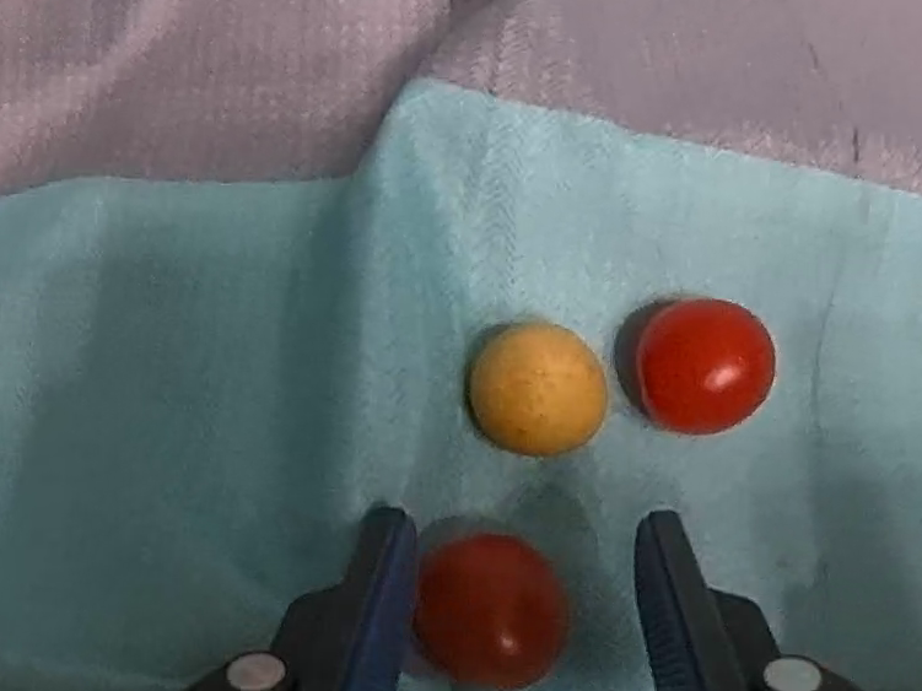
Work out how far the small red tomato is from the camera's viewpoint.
12.0 centimetres
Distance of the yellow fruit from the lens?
13.8 centimetres
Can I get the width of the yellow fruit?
2.7 centimetres
